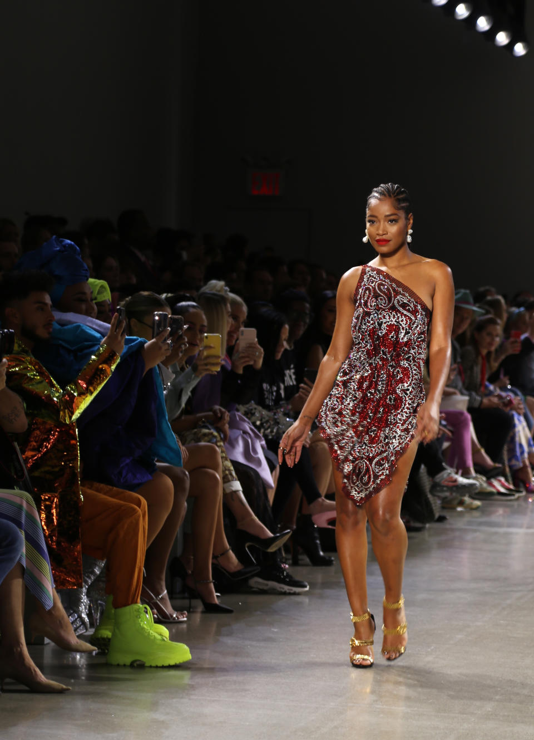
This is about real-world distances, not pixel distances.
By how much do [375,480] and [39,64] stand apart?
33.3ft

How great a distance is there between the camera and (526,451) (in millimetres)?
15086

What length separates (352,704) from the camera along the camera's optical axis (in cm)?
541

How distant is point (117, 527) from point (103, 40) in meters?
12.2

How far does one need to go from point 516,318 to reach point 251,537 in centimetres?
917

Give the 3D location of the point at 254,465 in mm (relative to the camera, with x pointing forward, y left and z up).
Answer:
(8766, 48, -366)

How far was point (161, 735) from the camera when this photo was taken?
491cm

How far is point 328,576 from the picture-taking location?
9.00 metres

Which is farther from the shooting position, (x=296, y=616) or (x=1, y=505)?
(x=296, y=616)

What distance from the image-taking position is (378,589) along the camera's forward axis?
8281 millimetres

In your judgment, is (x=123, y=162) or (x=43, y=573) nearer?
(x=43, y=573)

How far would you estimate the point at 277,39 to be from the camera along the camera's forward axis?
2383 centimetres

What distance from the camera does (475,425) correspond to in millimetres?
14859

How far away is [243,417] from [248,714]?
389cm

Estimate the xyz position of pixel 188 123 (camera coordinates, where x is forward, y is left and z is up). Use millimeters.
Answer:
(23875, 819, 2578)

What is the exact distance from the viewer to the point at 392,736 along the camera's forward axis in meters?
4.93

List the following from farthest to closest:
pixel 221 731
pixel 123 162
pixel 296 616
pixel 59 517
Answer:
pixel 123 162
pixel 296 616
pixel 59 517
pixel 221 731

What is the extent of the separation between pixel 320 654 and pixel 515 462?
28.2 feet

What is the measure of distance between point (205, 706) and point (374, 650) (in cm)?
128

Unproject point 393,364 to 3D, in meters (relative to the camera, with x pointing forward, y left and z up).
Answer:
(6.29, -0.35, 0.02)

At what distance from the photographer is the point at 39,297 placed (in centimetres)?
660

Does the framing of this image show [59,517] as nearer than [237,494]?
Yes

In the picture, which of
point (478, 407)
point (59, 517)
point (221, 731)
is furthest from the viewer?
point (478, 407)
